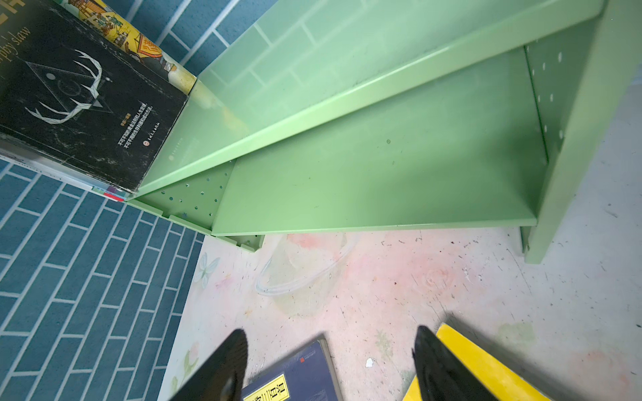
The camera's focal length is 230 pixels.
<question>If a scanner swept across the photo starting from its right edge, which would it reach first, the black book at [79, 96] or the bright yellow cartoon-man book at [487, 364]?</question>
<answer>the bright yellow cartoon-man book</answer>
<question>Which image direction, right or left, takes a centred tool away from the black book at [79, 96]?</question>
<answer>right</answer>
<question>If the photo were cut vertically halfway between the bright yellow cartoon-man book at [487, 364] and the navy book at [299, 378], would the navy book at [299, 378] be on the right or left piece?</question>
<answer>left</answer>
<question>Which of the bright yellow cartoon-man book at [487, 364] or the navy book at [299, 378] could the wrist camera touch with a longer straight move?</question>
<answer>the navy book</answer>
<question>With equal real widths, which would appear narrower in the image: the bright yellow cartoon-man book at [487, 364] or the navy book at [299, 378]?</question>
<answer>the navy book</answer>
